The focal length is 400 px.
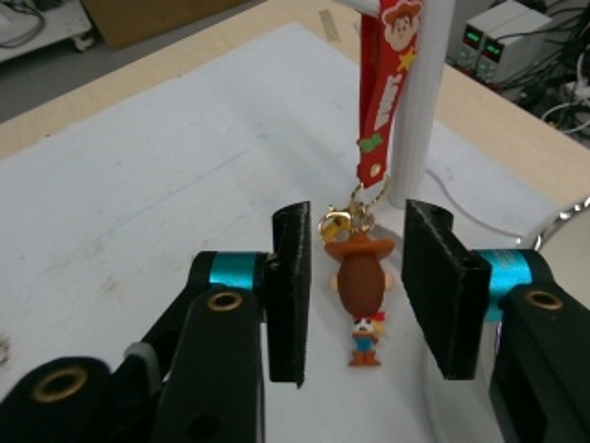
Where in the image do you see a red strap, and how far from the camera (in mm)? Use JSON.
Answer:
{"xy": [382, 91], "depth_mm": 170}

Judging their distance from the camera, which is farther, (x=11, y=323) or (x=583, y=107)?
(x=583, y=107)

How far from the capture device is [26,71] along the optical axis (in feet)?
5.328

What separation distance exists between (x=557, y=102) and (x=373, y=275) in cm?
126.1

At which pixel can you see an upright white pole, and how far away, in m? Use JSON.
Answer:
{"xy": [421, 102], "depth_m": 0.185}

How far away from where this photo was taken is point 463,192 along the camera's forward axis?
0.251 m

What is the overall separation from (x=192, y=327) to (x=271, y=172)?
244 millimetres

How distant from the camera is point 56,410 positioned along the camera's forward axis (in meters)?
0.051

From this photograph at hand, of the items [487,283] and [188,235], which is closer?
[487,283]

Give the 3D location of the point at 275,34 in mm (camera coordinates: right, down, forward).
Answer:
(-19, -191, 408)

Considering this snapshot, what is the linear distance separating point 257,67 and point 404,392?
307mm

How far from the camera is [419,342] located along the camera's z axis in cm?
21.6

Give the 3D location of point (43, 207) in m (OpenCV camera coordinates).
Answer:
(-0.191, -0.011, 0.314)

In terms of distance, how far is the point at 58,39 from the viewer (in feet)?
5.154

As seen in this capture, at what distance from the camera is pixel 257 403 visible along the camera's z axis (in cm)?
5.0

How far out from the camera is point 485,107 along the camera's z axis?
330 millimetres

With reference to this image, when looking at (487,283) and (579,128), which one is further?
(579,128)

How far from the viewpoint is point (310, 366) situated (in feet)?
0.715

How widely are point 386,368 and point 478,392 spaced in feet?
0.153
